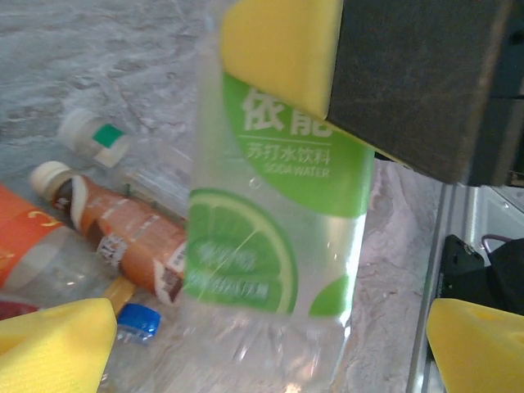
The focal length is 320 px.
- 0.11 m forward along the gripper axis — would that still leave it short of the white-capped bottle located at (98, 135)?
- yes
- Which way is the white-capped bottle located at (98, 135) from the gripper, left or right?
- left
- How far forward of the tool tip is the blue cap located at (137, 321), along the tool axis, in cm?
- 10.0 cm
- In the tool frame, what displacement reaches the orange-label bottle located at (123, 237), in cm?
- left: 11.3 cm, down: 6.3 cm and forward: 13.9 cm
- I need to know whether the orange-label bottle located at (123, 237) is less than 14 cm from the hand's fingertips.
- no
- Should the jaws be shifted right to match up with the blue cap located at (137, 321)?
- no
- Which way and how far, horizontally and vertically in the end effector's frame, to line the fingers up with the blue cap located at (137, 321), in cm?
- left: 9.5 cm and down: 10.9 cm
